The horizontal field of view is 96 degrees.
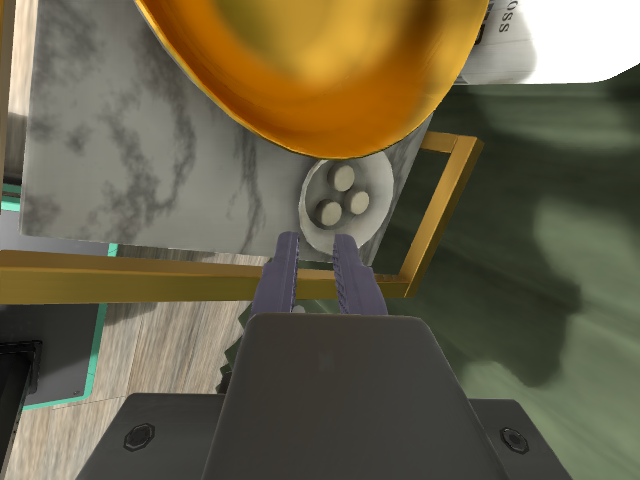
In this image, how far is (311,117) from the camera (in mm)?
185

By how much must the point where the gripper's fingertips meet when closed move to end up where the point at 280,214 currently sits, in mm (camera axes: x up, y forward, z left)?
(24, 68, 30)

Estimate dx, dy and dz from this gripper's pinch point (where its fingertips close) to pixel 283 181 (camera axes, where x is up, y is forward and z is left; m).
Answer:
(0.049, 0.058, 0.026)

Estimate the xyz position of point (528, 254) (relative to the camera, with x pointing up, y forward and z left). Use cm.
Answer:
(-1.9, 38.9, -27.9)

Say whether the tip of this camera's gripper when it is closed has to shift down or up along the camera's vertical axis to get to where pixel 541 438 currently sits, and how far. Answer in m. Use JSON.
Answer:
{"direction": "down", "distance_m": 0.034}

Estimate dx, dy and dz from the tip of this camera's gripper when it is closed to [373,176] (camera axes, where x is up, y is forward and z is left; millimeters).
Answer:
(61, 95, -51)

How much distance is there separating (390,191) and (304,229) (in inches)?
3.67

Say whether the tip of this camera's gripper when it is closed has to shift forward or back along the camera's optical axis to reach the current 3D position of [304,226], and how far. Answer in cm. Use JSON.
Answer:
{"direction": "forward", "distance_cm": 6.0}

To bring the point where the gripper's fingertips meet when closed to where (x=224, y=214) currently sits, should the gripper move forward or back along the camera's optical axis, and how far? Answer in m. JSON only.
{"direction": "forward", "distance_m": 0.042}

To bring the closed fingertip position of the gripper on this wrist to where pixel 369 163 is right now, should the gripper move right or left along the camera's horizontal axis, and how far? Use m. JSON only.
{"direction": "right", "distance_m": 0.046}

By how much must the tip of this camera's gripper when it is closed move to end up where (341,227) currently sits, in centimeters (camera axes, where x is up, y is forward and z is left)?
(1.5, 10.6, -2.3)

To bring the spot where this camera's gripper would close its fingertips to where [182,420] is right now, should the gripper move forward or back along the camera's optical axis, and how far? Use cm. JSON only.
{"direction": "back", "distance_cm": 11.5}

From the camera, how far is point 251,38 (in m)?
0.175

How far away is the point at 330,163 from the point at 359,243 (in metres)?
0.078

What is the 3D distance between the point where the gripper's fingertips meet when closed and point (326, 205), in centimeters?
7.8

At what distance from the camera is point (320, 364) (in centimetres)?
4.0

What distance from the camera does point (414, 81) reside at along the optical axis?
7.27 inches

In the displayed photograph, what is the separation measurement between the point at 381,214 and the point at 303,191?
9.4 cm

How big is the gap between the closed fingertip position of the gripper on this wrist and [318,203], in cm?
8.5

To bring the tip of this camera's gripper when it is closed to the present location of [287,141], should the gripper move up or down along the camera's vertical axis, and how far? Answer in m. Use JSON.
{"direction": "up", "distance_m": 0.052}
